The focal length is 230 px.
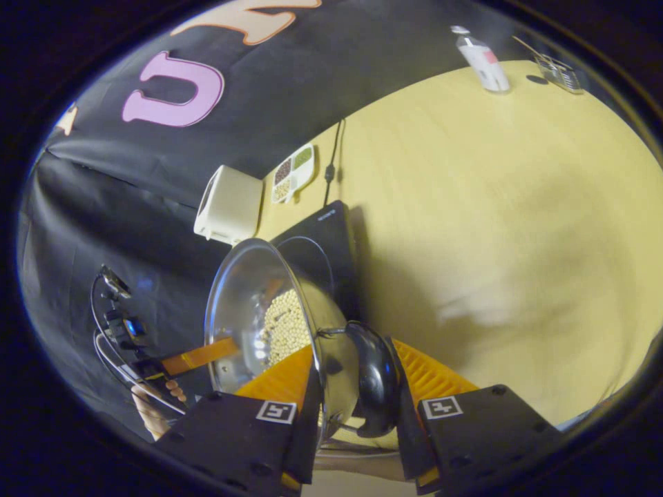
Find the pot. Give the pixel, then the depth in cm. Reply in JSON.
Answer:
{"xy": [238, 297], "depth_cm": 28.2}

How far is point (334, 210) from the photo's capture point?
1.064 feet

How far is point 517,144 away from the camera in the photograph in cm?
19.3

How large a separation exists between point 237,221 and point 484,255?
21.75 inches

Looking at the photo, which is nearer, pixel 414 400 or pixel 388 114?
pixel 414 400

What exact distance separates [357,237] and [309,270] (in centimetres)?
9.8

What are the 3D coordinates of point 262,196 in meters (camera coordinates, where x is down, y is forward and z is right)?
(-0.182, 0.643, -0.216)

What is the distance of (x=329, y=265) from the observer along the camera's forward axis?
0.302 meters

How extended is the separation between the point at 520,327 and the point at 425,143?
0.334 metres

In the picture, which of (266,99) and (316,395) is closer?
(316,395)

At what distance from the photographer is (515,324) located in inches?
6.25

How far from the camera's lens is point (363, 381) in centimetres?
9.5

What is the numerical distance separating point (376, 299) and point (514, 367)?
21.1 centimetres

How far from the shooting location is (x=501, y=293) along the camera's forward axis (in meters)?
0.181

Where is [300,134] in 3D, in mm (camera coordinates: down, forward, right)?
(-350, 526, -91)

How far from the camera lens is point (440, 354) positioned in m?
0.208

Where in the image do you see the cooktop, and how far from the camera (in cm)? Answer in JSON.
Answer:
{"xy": [328, 235], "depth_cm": 31.9}

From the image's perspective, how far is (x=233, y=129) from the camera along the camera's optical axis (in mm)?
462

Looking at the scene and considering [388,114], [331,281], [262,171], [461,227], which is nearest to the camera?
[461,227]
